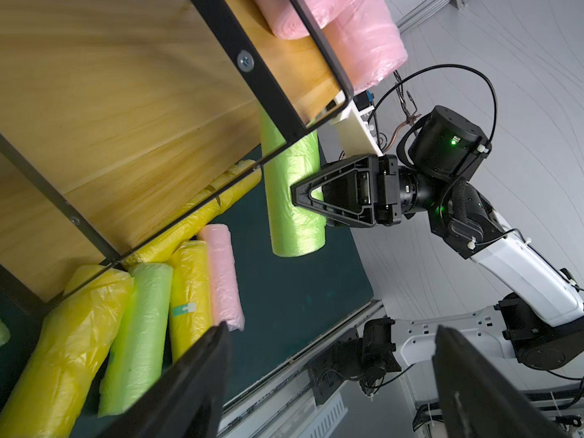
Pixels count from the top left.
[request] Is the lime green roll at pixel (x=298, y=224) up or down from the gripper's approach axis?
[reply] Move the gripper down.
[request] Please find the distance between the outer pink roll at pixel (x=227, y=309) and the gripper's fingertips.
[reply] approx 33.7 cm
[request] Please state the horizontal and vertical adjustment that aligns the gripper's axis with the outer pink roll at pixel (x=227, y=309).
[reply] Move 14.6 cm to the left and 22.4 cm down.
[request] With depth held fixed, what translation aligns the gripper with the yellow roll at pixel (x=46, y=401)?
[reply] 23.3 cm to the left and 15.9 cm down.
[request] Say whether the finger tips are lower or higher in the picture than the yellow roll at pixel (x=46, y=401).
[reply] In the picture, the finger tips appear higher than the yellow roll at pixel (x=46, y=401).
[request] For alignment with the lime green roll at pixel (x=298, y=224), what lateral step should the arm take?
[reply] 2.8 cm to the left, more or less.
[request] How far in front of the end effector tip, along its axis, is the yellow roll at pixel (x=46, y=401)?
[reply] About 6.4 cm, forward only.
